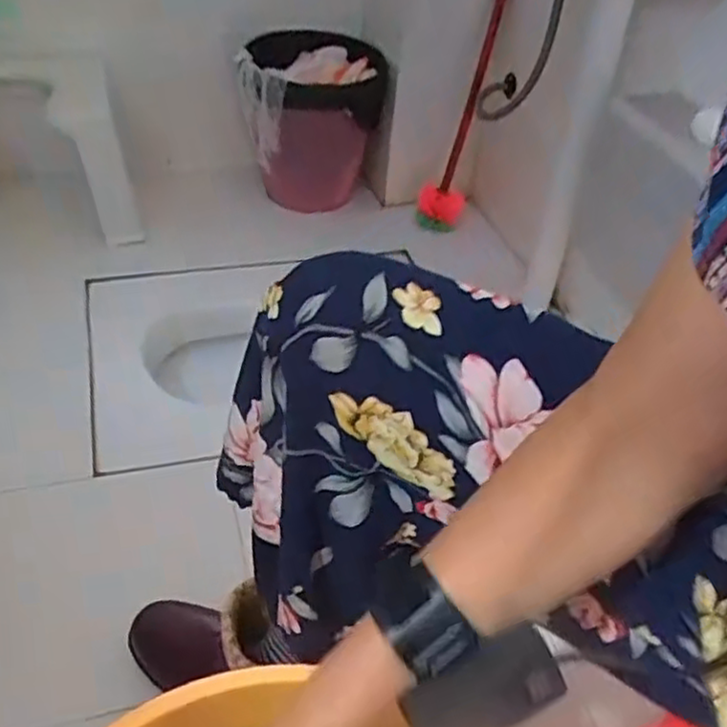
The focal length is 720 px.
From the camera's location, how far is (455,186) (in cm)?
144.0

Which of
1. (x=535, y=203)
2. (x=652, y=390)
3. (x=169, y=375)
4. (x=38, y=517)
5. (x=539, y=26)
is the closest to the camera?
(x=652, y=390)

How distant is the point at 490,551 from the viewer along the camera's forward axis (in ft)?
1.144

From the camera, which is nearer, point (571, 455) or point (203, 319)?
point (571, 455)

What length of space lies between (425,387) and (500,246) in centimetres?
120.6

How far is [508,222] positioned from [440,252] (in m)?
0.189

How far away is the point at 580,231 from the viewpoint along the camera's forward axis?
1060mm

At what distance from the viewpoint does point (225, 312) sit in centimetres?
126.0

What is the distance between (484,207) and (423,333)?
1.164m

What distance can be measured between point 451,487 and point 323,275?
0.151 metres

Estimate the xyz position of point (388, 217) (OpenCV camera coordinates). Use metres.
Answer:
(0.054, -0.312, 1.545)

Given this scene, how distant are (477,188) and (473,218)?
6.2cm

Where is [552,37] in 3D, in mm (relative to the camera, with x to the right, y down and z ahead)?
(284, -489, 1085)

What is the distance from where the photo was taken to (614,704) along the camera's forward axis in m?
0.681

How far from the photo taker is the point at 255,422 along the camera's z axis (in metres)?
0.537

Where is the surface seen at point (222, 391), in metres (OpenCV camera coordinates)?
(-0.249, 0.050, 1.273)

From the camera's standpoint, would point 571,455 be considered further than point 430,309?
No

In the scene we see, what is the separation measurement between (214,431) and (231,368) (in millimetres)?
305

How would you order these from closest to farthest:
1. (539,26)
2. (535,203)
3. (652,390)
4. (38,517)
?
(652,390), (38,517), (539,26), (535,203)

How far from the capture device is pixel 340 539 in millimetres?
510

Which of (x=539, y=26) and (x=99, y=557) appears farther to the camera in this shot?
(x=539, y=26)

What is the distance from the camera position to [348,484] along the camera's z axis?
0.475 meters

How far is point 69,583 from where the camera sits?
0.943m
